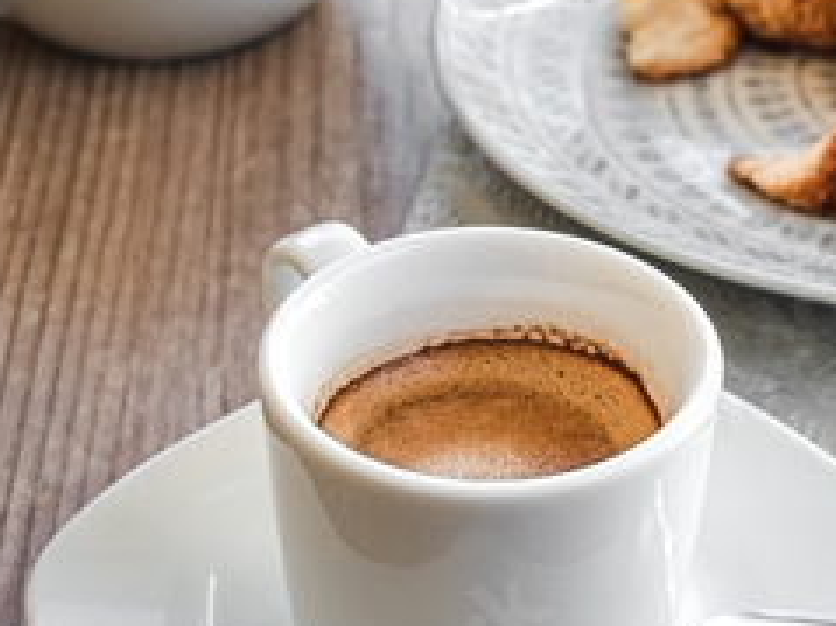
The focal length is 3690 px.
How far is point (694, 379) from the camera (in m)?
0.512
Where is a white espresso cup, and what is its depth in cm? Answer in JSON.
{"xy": [484, 554], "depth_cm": 49.1}
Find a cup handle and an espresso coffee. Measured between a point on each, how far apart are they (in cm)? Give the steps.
Cup handle: pixel (306, 257), depth ≈ 54.6 cm
Espresso coffee: pixel (491, 407), depth ≈ 53.1 cm
Offset in the image plane ≈ 3.5 cm
Depth offset = 54.6 − 53.1 = 1.5 cm
Straight-line distance = √(offset in the image plane² + depth offset²) = √(3.5² + 1.5²) = 3.8 cm
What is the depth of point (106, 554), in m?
0.538
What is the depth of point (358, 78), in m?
0.709
